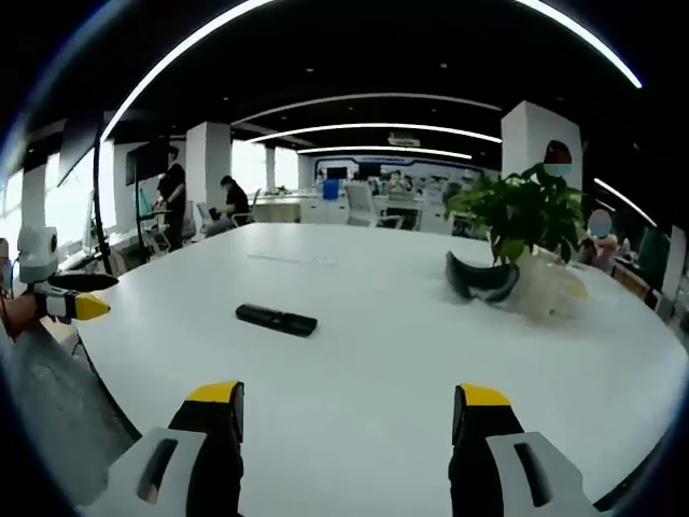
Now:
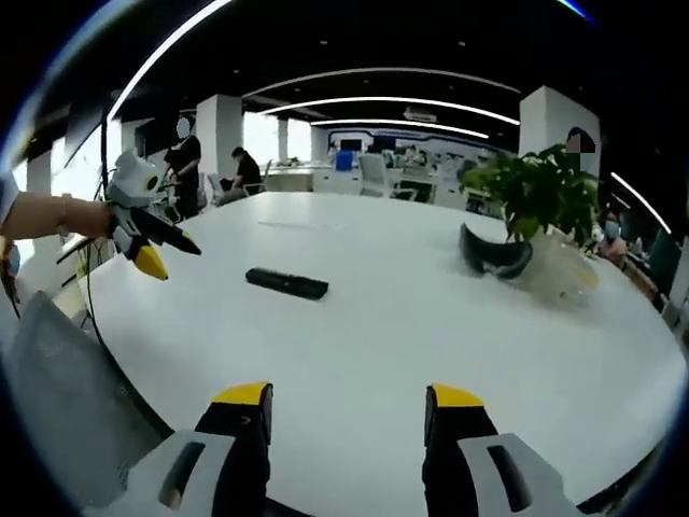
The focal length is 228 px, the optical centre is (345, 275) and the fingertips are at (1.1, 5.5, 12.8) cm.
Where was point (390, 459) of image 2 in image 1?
[385, 485]
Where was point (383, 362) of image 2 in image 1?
[374, 393]
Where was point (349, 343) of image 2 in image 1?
[339, 377]
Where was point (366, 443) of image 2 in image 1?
[360, 471]
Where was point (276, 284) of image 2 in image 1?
[265, 321]
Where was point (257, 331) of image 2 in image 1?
[248, 367]
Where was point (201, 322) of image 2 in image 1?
[191, 358]
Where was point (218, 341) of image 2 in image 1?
[208, 377]
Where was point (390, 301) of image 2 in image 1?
[379, 333]
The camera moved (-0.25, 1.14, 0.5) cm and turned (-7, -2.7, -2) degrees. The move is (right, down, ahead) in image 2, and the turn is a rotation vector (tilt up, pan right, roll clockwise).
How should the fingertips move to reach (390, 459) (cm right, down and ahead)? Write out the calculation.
Same point in image 1: (385, 485)
Lens distortion: too large to triangulate
Depth: about 13.8 cm
Right of the camera: about 3.6 cm
Down from the camera: about 15.0 cm
Offset = (right, down, depth) - fingertips = (3.6, 15.0, 13.8) - (1.1, 5.5, 12.8) = (2.5, 9.5, 1.0) cm
Between the fingers? no
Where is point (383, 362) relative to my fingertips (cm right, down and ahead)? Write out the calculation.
Same point in image 1: (374, 393)
Lens distortion: small
With the camera's turn undone = (374, 393) rotated by (7, 2.7, 2) degrees = (380, 361)
Disparity in x = 380 - 383 = -3 px, too small to triangulate
Depth: about 23.5 cm
Right of the camera: about 4.2 cm
Down from the camera: about 9.6 cm
Offset = (right, down, depth) - fingertips = (4.2, 9.6, 23.5) - (1.1, 5.5, 12.8) = (3.1, 4.1, 10.7) cm
Between the fingers? no
